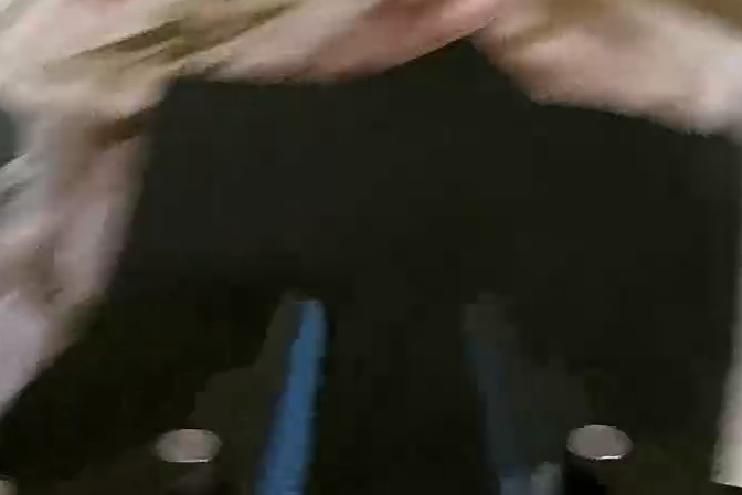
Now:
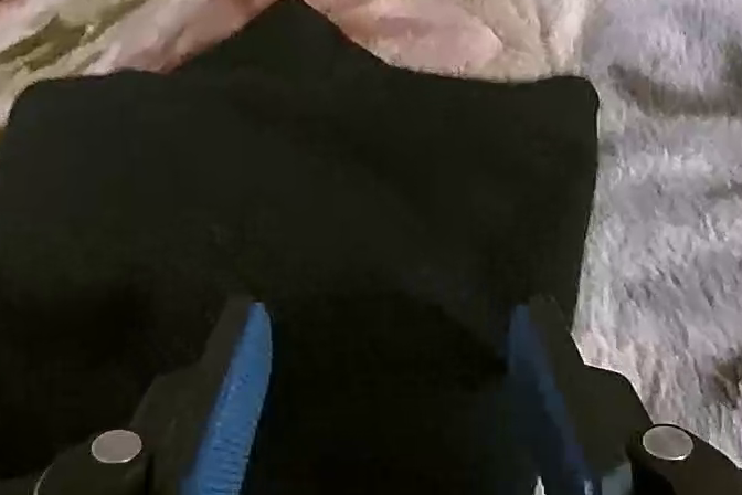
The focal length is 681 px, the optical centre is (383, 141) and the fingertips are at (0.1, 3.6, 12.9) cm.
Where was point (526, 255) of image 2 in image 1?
[681, 294]
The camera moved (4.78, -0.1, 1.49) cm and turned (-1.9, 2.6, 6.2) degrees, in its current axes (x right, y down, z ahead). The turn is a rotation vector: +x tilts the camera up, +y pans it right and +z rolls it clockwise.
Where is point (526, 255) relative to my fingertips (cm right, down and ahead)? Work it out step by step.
Match in image 1: (681, 294)
Lens distortion: too large to triangulate
Depth ~ 15.2 cm
Right of the camera = (x - centre x) * depth / focal length = (526 - 383) * 15.2 / 681 = 3.2 cm
Down from the camera = (y - centre y) * depth / focal length = (255 - 141) * 15.2 / 681 = 2.5 cm
From the fingertips = (right, down, depth) - fingertips = (3.2, 2.5, 15.2) - (0.1, 3.6, 12.9) = (3.1, -1.1, 2.3) cm
Between the fingers? no
